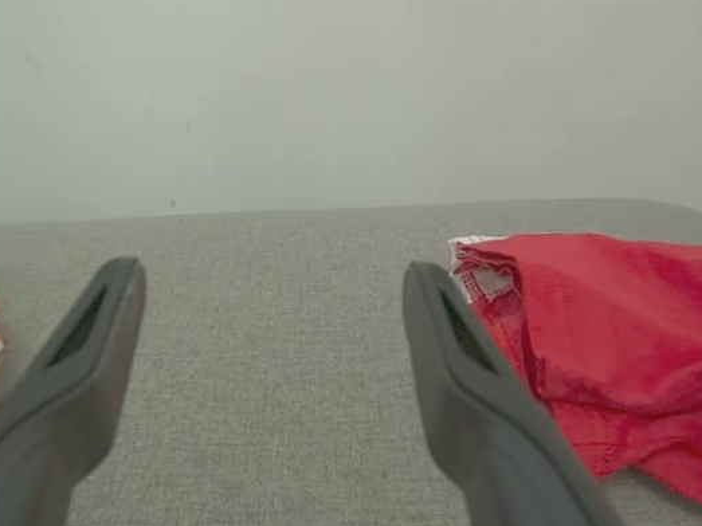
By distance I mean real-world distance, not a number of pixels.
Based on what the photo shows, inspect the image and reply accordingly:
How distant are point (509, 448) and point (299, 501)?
187 mm

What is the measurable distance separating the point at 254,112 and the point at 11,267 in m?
0.373

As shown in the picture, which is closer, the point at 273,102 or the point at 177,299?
the point at 177,299

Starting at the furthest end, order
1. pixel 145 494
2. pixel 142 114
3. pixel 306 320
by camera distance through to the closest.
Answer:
pixel 142 114, pixel 306 320, pixel 145 494

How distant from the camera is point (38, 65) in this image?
0.656 metres

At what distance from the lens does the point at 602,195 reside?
2.702 ft

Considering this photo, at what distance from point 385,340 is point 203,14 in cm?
46.7

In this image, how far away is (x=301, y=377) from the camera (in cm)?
30.2

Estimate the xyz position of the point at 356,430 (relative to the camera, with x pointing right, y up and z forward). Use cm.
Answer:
(0.2, -6.8, 27.8)

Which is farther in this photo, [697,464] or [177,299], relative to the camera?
[177,299]

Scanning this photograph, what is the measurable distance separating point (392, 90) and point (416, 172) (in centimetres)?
10.5

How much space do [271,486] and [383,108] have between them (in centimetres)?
54.4

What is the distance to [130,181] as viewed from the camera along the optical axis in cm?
73.8

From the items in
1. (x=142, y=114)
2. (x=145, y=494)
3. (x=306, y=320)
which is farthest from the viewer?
(x=142, y=114)

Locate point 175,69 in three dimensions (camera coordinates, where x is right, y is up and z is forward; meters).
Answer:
(-0.189, 0.207, 0.677)

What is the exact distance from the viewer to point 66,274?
38.8 cm

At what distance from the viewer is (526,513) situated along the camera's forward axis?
0.069 metres

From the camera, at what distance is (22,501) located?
0.220ft

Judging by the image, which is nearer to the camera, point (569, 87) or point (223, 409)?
point (223, 409)

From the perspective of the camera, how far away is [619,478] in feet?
0.870

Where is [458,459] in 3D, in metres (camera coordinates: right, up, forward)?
(0.013, -0.024, 0.085)

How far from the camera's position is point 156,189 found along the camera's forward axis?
74.7cm

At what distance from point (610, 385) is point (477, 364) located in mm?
187
